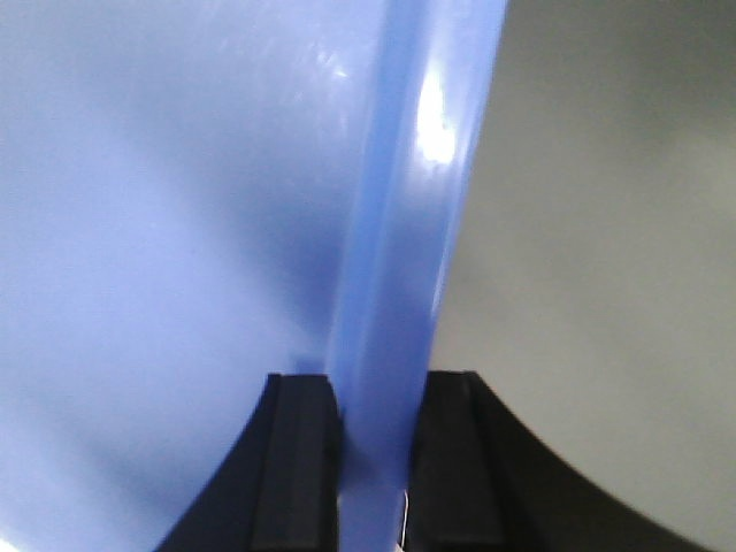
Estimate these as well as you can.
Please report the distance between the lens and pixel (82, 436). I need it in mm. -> 156 mm.
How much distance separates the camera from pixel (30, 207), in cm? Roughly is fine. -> I'd say 14 cm.
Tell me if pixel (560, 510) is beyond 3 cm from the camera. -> yes
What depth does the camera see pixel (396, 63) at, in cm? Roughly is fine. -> It's about 12 cm away.
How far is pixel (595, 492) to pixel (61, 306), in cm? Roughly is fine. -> They're about 13 cm apart.
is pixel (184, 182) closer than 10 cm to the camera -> no
